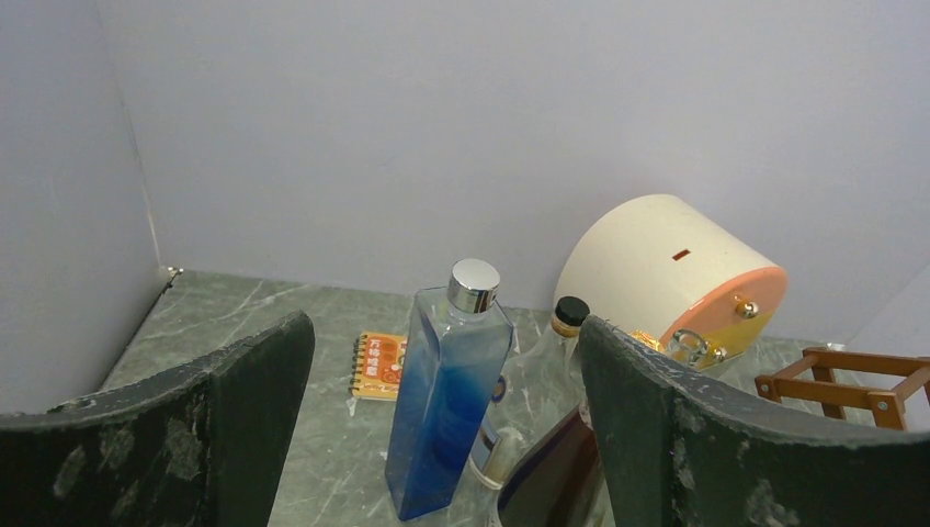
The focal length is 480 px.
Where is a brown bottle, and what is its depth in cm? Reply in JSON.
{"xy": [551, 489], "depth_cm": 35.2}
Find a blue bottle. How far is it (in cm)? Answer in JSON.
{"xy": [460, 337], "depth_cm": 32.8}
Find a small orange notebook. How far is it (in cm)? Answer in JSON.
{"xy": [378, 348], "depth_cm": 64.1}
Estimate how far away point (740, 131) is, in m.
0.611
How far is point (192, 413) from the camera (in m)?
0.079
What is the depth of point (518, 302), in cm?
77.5
